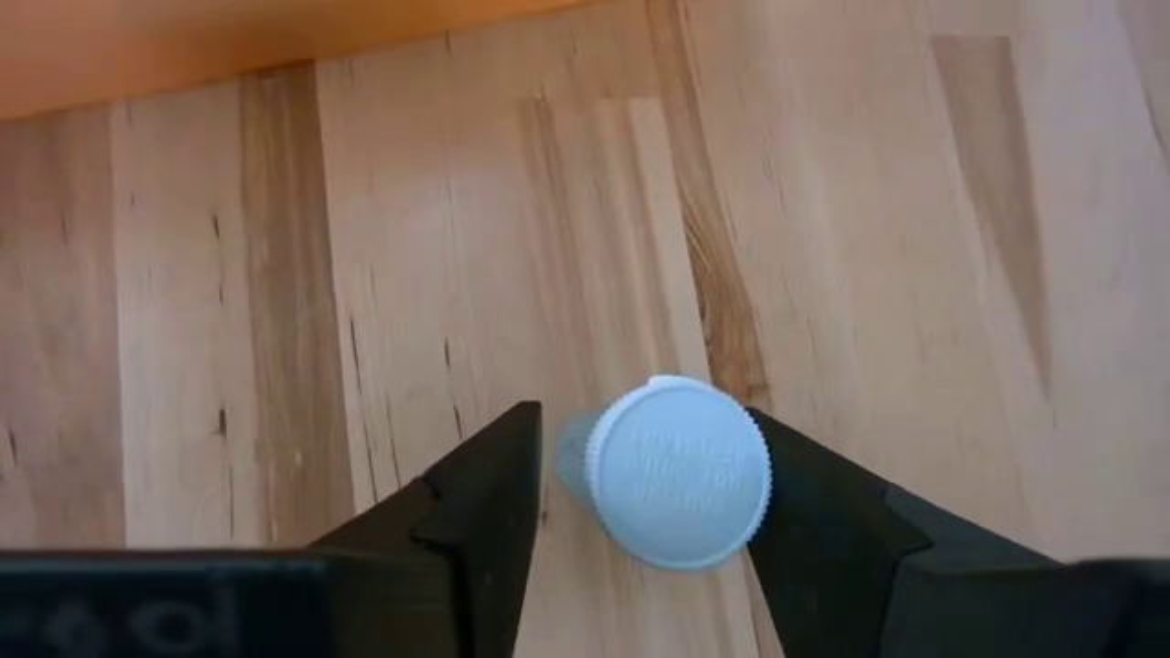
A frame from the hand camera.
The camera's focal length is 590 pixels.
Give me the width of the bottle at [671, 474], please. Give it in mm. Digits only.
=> 26
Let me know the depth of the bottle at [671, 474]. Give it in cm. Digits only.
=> 8.3
